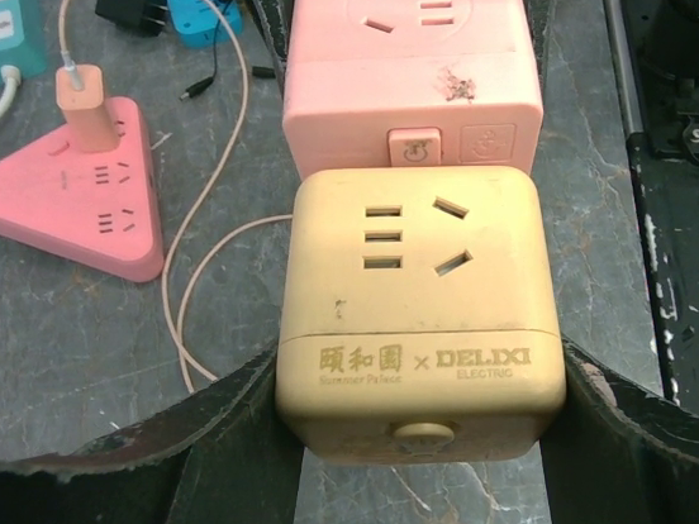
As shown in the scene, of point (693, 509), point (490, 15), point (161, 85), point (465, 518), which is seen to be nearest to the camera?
point (693, 509)

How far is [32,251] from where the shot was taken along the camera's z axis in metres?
0.435

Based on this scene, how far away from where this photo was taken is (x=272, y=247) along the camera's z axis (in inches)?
16.10

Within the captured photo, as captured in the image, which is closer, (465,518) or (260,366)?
(260,366)

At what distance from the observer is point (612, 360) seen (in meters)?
0.336

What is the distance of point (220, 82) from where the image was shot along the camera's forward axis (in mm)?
491

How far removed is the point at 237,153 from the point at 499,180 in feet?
1.186

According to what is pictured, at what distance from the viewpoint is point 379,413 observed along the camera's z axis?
99 millimetres

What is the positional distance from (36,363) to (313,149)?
1.125ft

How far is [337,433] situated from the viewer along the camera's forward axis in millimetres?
108

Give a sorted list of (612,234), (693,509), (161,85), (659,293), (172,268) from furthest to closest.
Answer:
1. (161,85)
2. (172,268)
3. (612,234)
4. (659,293)
5. (693,509)

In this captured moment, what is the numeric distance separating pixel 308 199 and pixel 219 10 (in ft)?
1.476

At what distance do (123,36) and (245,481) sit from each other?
539 millimetres

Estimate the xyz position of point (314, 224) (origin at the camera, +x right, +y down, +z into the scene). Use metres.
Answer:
(-0.007, -0.008, 0.118)

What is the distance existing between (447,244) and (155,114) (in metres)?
0.429

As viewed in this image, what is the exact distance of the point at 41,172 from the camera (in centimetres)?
41.3

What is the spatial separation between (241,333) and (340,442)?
0.279 metres

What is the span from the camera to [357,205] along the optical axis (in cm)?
11.9

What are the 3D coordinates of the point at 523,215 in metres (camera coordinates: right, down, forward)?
(0.037, -0.010, 0.113)

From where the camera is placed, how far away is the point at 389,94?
0.397ft

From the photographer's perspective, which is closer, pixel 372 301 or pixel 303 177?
pixel 372 301

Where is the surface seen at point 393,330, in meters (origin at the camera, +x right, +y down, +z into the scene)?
(0.009, 0.013, 0.103)

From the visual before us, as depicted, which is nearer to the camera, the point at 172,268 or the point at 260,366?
the point at 260,366
